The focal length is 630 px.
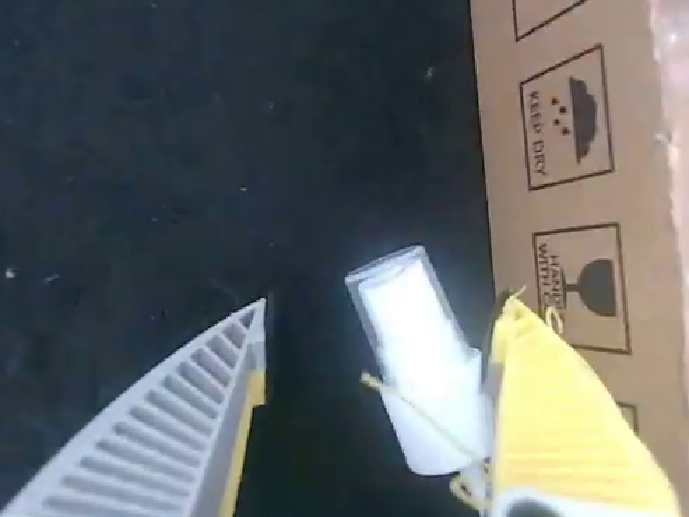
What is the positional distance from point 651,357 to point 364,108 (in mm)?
90

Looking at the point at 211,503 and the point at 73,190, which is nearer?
the point at 211,503

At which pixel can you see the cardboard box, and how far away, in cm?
[569, 115], 14.3 cm

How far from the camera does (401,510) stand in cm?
16.8

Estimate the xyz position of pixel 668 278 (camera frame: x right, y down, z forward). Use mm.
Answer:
(60, 4, 118)

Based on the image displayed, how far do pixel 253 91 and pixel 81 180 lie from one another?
4.6cm

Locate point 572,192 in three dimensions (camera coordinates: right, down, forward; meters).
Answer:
(0.051, -0.015, 0.143)

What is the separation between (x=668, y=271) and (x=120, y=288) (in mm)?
113

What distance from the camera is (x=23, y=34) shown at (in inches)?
5.44

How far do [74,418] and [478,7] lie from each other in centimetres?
14.6

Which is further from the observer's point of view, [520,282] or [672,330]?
[520,282]

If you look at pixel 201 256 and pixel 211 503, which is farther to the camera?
pixel 201 256

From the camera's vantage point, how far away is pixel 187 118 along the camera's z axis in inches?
5.90

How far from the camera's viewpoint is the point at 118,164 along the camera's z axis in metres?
0.144

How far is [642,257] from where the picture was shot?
0.408 feet

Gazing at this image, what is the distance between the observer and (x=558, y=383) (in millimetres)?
104

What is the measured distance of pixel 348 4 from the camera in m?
0.165

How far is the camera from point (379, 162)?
0.547 ft
